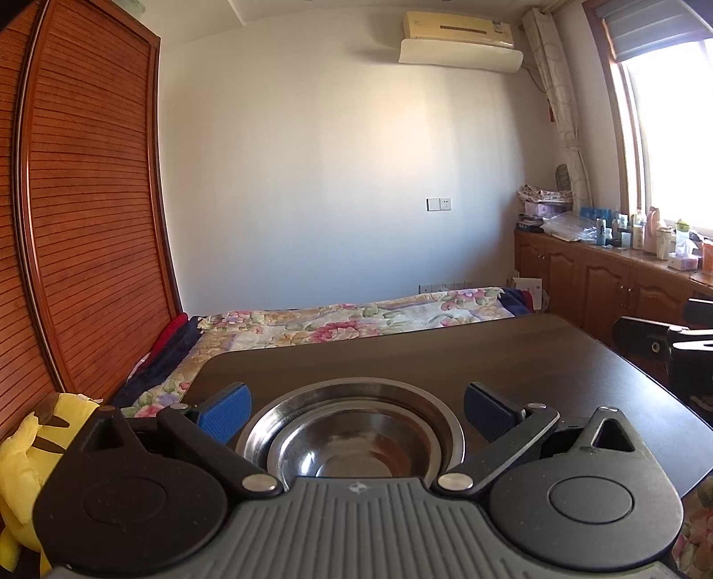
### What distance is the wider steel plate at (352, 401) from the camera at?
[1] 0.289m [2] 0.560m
[1] 0.289m

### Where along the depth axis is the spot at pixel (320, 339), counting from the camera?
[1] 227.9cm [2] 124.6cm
[2] 124.6cm

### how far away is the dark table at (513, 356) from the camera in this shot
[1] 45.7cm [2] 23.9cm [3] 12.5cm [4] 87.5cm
[1] 45.7cm

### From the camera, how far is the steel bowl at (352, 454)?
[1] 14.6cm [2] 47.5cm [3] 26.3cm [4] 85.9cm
[3] 26.3cm

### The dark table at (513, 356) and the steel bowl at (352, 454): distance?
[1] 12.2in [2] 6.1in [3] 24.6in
[1] 12.2in

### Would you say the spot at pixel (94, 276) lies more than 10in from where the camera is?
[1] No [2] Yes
[2] Yes

